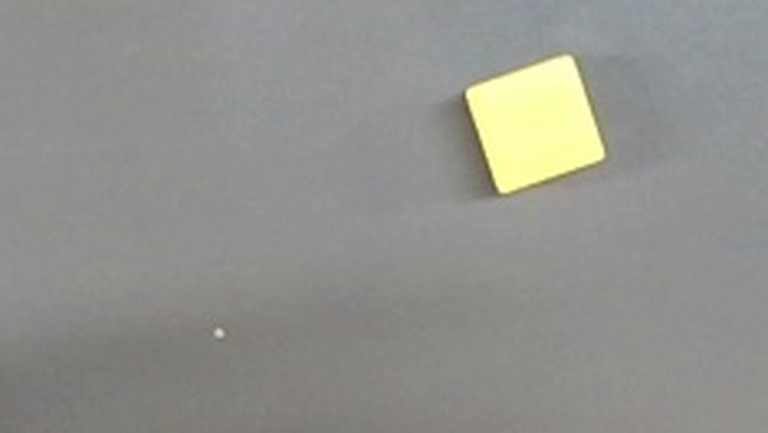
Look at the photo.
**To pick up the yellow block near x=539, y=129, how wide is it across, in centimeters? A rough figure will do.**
roughly 5 centimeters

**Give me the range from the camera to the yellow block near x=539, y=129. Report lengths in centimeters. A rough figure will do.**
The depth is 56 centimeters.

